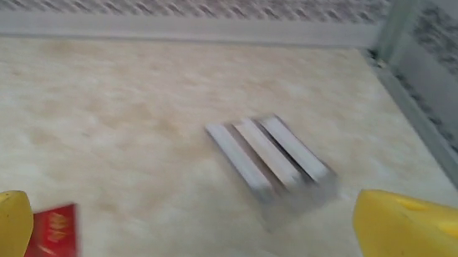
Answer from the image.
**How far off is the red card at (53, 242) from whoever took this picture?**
roughly 0.310 m

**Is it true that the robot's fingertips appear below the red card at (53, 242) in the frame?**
no

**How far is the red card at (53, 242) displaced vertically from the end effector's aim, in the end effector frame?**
down by 0.199 m

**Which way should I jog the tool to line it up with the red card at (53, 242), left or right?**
left

